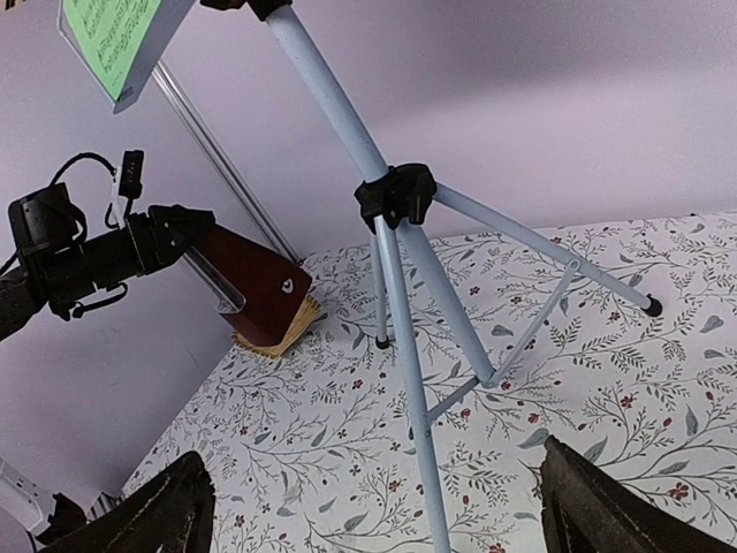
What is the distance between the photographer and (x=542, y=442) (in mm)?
327

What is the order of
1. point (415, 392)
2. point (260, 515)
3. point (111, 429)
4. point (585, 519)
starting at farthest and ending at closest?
point (111, 429) → point (260, 515) → point (415, 392) → point (585, 519)

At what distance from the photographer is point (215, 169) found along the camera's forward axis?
871 millimetres

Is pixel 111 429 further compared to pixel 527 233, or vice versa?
pixel 111 429

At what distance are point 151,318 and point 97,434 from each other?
278 millimetres

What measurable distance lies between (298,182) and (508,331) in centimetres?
55.0

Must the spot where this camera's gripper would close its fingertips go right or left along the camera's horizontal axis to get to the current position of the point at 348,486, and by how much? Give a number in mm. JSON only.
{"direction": "left", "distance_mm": 26}

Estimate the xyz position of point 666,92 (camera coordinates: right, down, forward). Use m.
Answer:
(0.367, -0.225, 0.355)

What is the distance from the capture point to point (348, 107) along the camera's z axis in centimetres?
23.8

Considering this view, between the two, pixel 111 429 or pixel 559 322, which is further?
pixel 111 429

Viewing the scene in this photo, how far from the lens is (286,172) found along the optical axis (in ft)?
2.667

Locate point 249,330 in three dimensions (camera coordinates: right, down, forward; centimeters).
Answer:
(-14.8, 6.8, 46.0)

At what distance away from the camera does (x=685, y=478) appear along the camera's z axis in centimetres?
21.9

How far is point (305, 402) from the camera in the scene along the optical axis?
54.9 centimetres

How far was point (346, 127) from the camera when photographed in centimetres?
24.3

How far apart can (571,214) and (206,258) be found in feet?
1.706

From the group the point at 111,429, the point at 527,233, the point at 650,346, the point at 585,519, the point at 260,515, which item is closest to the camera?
the point at 585,519

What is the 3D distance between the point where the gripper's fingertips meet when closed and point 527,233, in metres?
0.249

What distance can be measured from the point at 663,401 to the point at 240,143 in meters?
0.884

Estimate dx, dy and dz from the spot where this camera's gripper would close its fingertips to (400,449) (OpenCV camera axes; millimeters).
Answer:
(32, 144, 314)

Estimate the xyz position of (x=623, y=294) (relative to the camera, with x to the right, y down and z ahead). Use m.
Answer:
(0.250, 0.020, 0.333)

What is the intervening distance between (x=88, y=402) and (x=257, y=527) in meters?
0.476

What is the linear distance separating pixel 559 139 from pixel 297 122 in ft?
1.535

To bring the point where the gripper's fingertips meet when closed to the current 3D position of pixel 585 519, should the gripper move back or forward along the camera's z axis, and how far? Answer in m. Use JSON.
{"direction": "back", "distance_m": 0.024}

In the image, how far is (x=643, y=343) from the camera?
1.114 feet

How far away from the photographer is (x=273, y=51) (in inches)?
23.85

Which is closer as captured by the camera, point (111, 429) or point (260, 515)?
point (260, 515)
